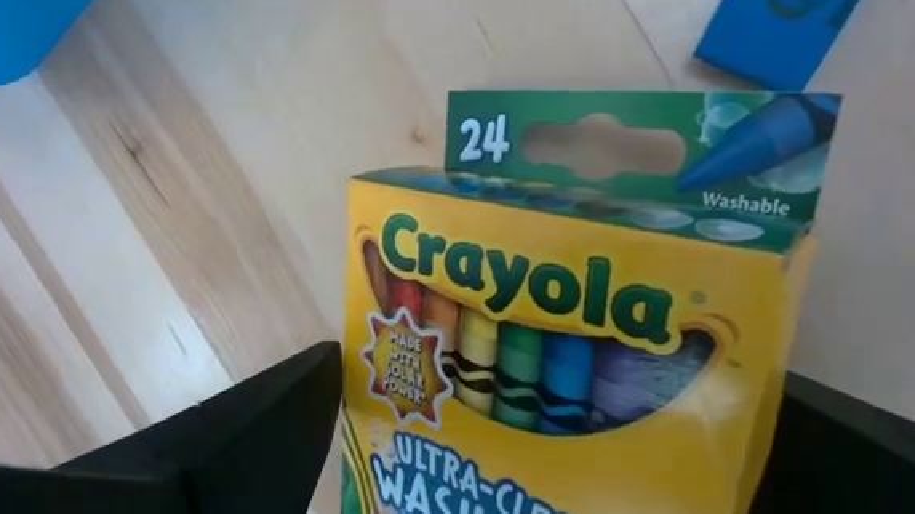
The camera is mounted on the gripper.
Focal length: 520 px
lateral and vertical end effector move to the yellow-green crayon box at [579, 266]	right by 0.005 m, then up by 0.032 m
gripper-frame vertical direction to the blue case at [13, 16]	up
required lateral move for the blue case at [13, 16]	left
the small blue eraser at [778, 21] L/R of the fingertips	right
